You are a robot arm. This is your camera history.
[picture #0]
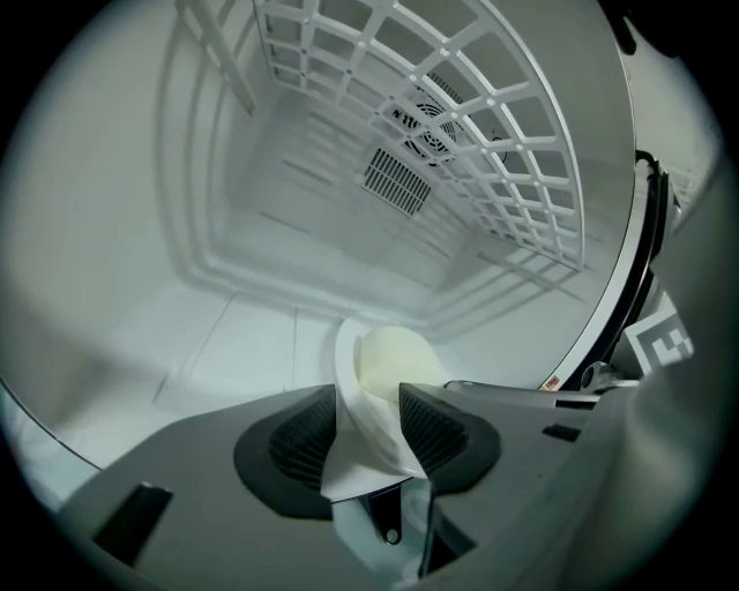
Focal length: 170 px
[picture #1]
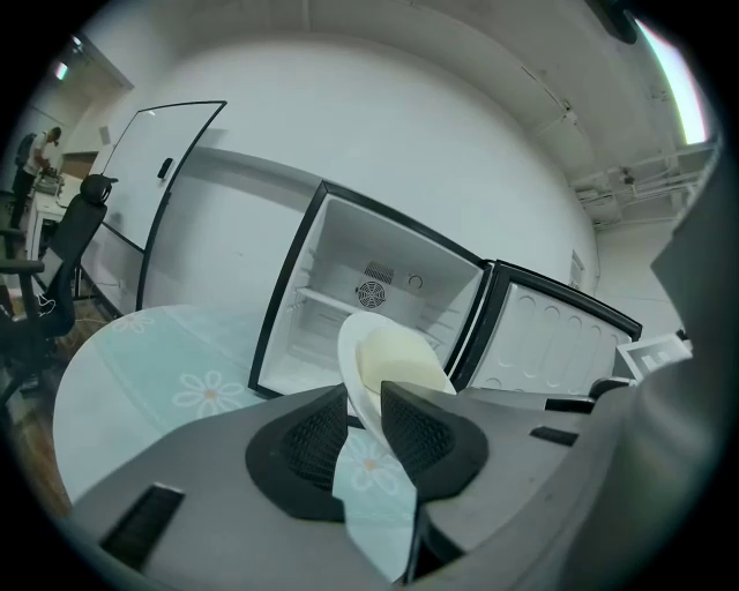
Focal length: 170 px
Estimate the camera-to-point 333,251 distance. 49.6 centimeters
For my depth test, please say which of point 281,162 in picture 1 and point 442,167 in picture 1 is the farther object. Point 442,167 in picture 1
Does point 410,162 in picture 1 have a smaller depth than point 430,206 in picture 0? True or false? False
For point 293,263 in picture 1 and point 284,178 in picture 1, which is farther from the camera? Point 284,178 in picture 1
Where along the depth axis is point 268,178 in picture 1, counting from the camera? 80.0 centimeters
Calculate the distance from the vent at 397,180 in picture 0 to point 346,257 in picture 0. 11.2 centimeters
